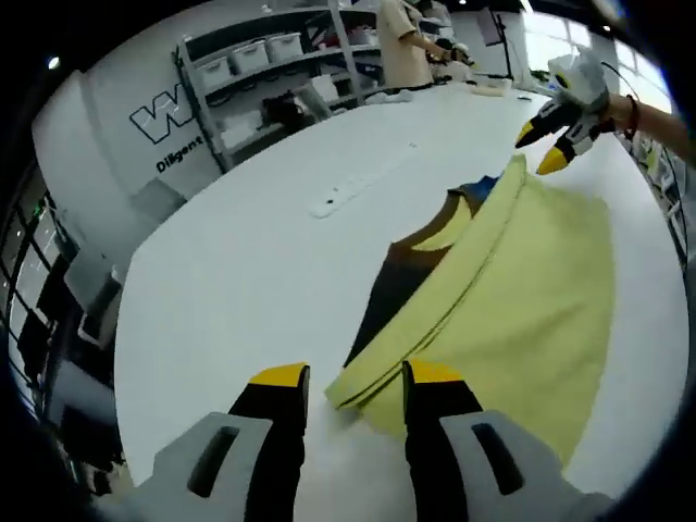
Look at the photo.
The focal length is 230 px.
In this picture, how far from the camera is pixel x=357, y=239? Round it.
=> Roughly 25 centimetres
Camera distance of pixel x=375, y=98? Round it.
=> Roughly 88 centimetres
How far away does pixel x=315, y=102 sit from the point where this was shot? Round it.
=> Roughly 125 centimetres
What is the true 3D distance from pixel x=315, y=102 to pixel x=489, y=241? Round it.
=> Roughly 152 centimetres
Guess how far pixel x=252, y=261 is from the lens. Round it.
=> Roughly 28 centimetres
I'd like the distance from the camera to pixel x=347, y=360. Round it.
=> Roughly 16 centimetres
